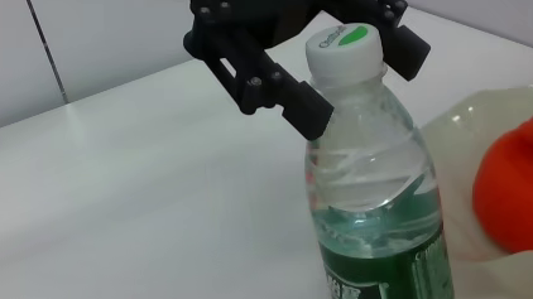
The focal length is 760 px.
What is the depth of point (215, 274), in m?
0.507
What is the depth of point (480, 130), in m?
0.491
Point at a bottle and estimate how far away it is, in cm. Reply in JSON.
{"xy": [374, 197], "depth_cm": 33.9}
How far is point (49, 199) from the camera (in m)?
0.667
